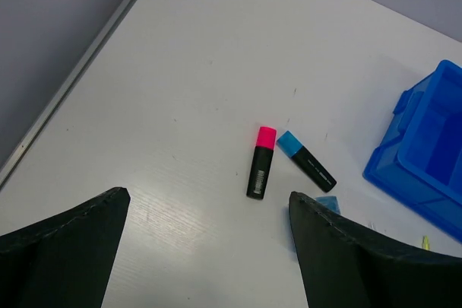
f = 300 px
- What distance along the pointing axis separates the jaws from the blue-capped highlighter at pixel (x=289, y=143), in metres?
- About 0.214 m.
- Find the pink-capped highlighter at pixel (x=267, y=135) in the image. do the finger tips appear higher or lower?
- Lower.
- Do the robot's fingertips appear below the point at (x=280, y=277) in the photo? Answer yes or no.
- No.
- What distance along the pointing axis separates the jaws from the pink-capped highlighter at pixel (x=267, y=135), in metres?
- About 0.221 m.
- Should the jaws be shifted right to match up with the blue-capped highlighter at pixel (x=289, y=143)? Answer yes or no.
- Yes.
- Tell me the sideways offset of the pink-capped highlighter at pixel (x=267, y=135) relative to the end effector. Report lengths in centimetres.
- Right 7.3 cm.
